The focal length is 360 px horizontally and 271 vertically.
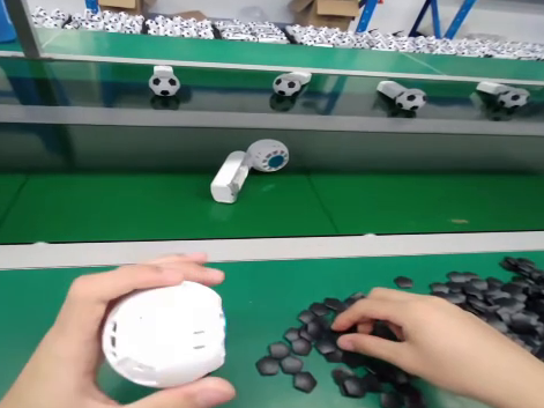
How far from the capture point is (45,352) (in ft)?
0.51

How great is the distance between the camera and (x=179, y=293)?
0.564 ft

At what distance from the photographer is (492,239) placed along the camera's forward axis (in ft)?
1.67

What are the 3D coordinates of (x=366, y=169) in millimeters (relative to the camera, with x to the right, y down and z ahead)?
(156, -75, 621)

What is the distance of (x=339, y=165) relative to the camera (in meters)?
0.62

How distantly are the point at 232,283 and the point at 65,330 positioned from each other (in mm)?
239

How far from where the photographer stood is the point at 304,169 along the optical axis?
592mm

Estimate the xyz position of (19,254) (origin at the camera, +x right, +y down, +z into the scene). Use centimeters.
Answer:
(-27.6, 7.3, 36.7)

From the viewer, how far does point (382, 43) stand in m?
2.23

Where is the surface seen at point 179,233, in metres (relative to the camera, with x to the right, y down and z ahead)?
(-0.117, 0.049, 0.444)

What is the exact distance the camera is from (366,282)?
40.8 cm

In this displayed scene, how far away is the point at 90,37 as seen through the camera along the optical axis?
7.414 ft

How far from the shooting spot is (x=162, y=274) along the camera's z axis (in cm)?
16.8
